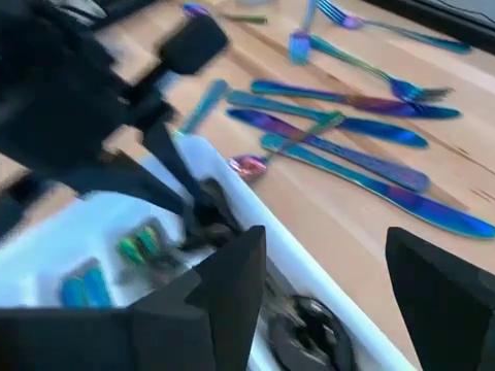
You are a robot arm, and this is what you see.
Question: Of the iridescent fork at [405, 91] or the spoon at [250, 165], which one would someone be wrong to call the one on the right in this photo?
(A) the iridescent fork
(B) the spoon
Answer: B

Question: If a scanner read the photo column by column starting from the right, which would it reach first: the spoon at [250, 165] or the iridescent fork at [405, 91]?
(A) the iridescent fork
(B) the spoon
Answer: A

